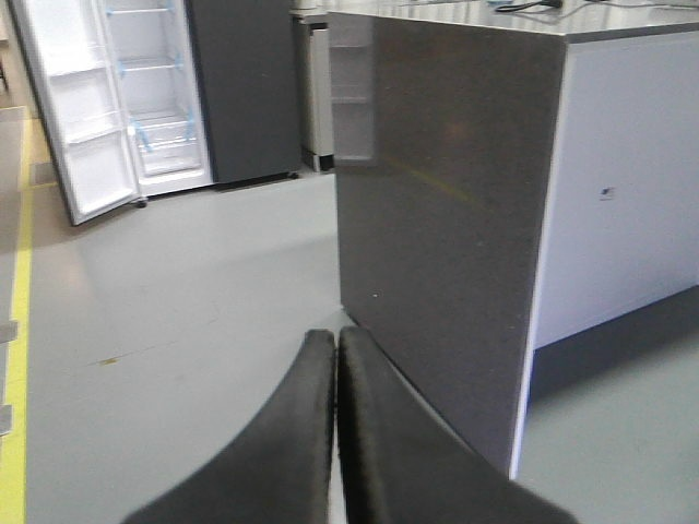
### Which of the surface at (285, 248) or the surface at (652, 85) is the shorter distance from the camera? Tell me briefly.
The surface at (652, 85) is nearer the lens.

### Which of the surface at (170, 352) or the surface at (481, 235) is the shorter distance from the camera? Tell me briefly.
The surface at (481, 235) is nearer the lens.

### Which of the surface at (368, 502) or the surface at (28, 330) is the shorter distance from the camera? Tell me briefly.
The surface at (368, 502) is nearer the lens.

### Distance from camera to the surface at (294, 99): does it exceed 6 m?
no

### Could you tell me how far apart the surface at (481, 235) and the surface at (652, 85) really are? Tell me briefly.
About 0.59 m apart.

